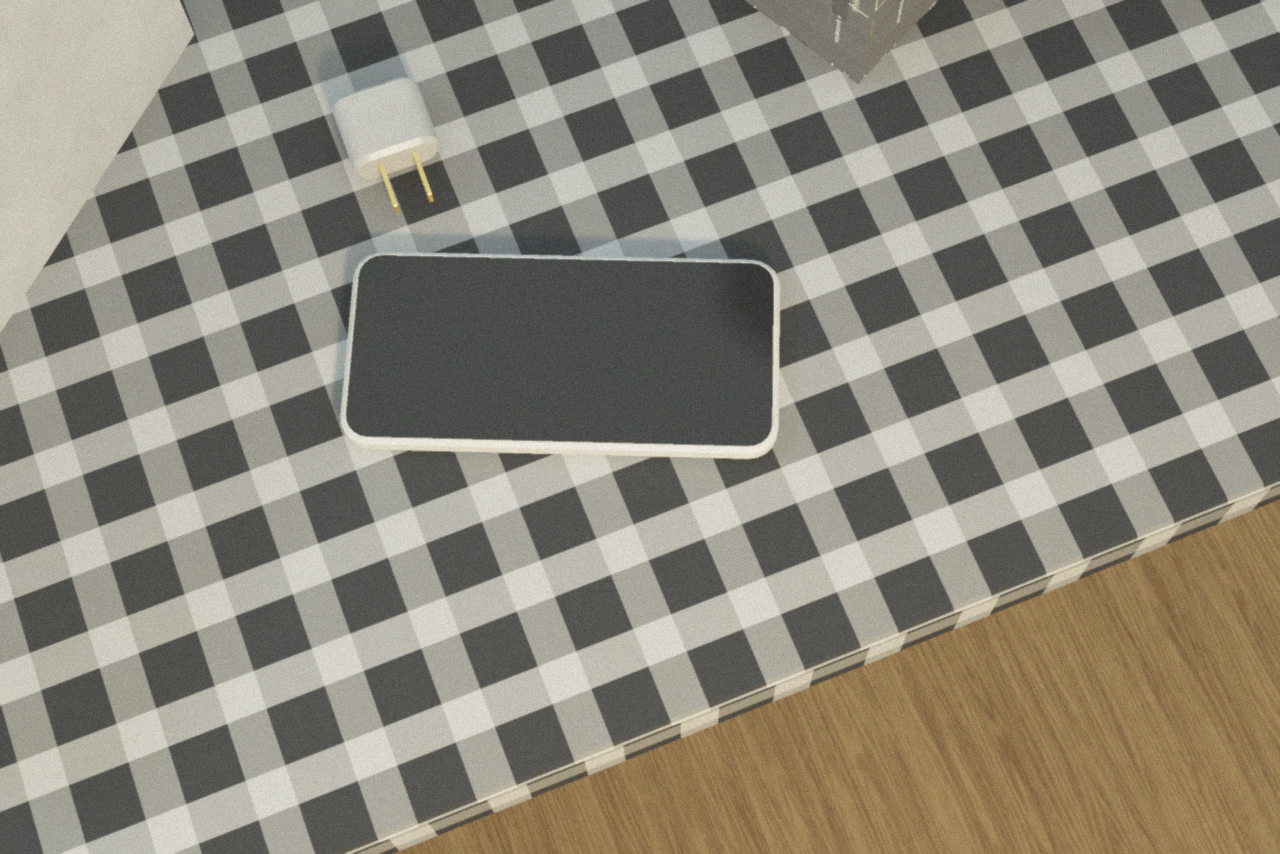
* **the phone near [563, 355] depth from viewpoint:** 684 mm
* **estimated depth of the plug near [387, 131]:** 707 mm
* **camera distance point [1239, 536] minus point [680, 307]:** 790 mm
* **point [1268, 710] distance to camera:** 1434 mm
* **distance from camera to point [663, 340]:** 686 mm
* **point [615, 107] camera depth:** 727 mm
